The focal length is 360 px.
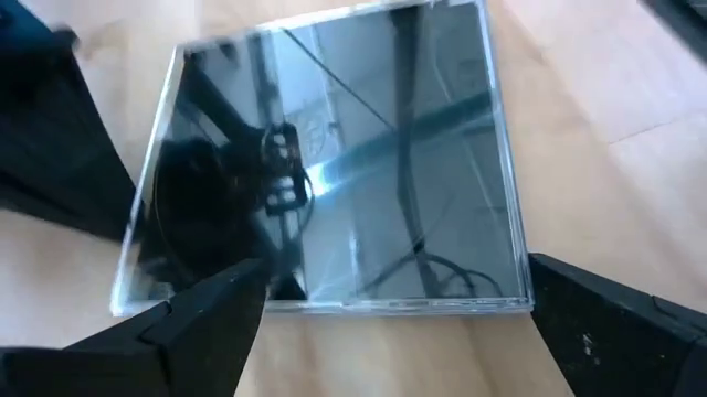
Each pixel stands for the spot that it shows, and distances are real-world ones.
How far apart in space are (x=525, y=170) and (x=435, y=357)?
75 millimetres

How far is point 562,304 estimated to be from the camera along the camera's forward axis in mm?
87

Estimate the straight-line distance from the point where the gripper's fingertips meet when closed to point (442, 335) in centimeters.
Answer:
3.1

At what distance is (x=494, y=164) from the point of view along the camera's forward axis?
13.7cm

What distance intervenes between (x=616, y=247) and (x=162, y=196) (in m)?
0.175

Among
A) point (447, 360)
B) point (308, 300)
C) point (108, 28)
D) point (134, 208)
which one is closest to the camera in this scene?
point (447, 360)

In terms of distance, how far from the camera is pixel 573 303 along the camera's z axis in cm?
8.3

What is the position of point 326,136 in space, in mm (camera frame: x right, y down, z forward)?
(-13, -30, 160)

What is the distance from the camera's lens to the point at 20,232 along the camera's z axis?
180mm

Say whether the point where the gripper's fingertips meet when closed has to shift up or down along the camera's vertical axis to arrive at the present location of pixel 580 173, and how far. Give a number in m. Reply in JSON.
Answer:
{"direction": "up", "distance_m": 0.029}

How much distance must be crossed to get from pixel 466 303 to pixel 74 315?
16.0cm

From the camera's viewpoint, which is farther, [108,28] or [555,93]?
[108,28]

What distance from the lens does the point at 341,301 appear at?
0.130 m

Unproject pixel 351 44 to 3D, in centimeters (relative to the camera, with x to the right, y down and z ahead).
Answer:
(-0.2, -7.8, 17.6)

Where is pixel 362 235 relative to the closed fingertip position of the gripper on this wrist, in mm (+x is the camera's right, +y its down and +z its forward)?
(-8, -6, 29)

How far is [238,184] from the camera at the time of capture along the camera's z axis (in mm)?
161

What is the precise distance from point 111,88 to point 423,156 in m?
0.190

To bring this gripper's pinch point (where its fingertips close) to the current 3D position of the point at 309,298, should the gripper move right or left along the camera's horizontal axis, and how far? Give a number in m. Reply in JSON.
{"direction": "left", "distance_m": 0.027}

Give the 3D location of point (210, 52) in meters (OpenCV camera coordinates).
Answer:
(-0.080, -0.082, 0.194)

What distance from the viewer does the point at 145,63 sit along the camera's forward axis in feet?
0.689

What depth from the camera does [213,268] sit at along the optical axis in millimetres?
144

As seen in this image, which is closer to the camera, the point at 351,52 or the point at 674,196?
the point at 674,196

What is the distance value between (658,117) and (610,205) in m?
0.039

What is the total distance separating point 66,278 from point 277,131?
0.116 metres

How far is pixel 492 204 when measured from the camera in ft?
0.428

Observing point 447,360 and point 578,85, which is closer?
point 447,360

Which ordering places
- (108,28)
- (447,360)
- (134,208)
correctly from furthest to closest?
(108,28) → (134,208) → (447,360)
